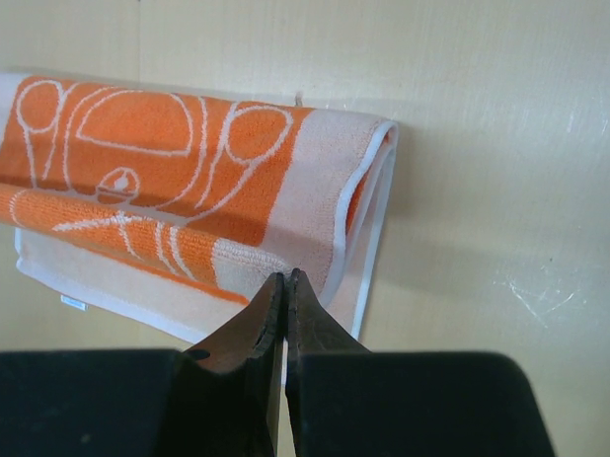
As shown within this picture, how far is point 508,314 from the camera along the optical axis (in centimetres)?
23.7

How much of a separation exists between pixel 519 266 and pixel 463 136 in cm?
8.4

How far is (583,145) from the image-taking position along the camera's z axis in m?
0.21

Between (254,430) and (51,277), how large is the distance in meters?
0.40

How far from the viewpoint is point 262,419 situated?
2.46 inches

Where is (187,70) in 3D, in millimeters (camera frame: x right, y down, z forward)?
(-86, -115, 284)

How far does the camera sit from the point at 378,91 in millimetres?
238

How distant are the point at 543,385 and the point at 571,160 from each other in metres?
0.14

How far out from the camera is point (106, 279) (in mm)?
353

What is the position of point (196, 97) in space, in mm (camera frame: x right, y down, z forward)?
(-76, -92, 272)

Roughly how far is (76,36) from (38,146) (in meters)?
0.10

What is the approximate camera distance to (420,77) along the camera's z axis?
22.8cm

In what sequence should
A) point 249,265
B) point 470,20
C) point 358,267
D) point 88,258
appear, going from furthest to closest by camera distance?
1. point 88,258
2. point 358,267
3. point 470,20
4. point 249,265

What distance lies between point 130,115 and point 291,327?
0.819ft

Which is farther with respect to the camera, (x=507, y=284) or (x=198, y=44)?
(x=198, y=44)

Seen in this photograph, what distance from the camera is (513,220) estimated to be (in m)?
0.23

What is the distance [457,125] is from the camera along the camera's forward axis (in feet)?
0.74

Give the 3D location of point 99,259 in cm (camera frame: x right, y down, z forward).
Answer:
(-18.6, 2.8, 35.0)

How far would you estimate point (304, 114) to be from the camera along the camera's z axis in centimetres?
24.0

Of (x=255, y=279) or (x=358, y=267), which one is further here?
(x=358, y=267)

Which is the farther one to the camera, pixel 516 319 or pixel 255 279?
pixel 516 319

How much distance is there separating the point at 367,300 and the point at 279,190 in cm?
10.1

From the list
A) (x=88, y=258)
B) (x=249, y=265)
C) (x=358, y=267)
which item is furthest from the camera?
(x=88, y=258)
